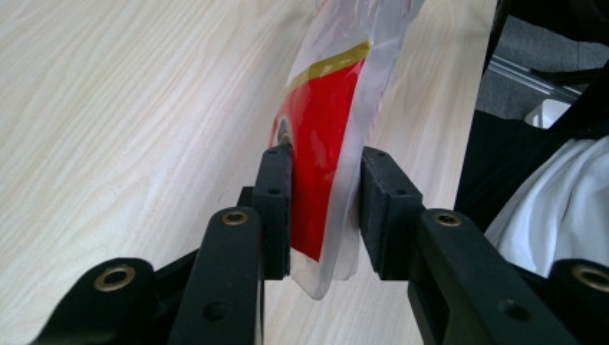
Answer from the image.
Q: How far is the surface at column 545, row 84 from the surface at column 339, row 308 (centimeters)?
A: 141.8 cm.
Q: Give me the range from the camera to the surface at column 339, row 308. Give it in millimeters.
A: 223 mm.
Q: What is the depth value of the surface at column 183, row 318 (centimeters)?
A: 4.9 cm.
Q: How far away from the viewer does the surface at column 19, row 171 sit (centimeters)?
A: 23.0 cm.
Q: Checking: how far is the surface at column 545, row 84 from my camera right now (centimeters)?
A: 120.9 cm.
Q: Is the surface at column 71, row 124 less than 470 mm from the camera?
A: Yes.
